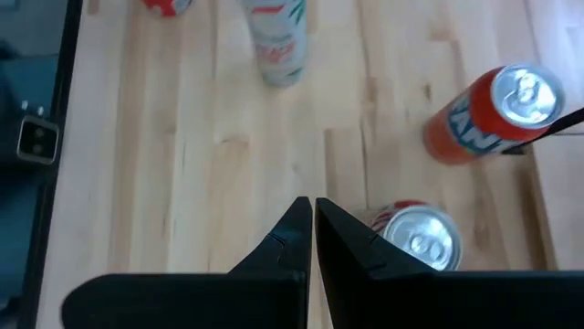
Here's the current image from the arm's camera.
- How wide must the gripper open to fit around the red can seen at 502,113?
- I'd put it at 2.4 inches.
